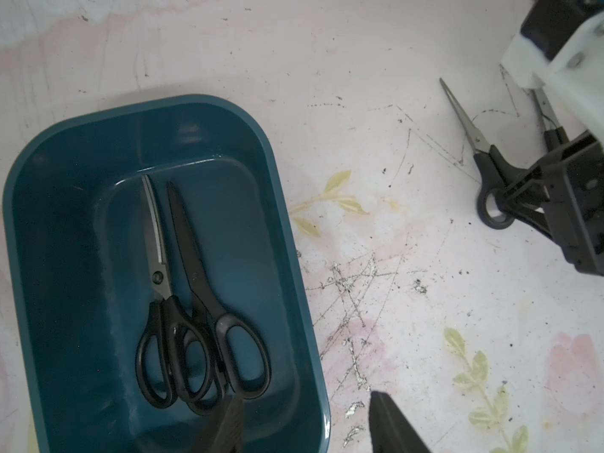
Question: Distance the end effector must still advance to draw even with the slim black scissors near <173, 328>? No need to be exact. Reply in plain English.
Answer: Approx. 11 cm.

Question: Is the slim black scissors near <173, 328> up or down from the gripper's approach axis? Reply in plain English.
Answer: Move down.

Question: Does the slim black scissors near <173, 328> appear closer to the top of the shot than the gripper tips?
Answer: Yes.

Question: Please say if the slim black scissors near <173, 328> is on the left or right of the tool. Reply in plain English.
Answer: Left.

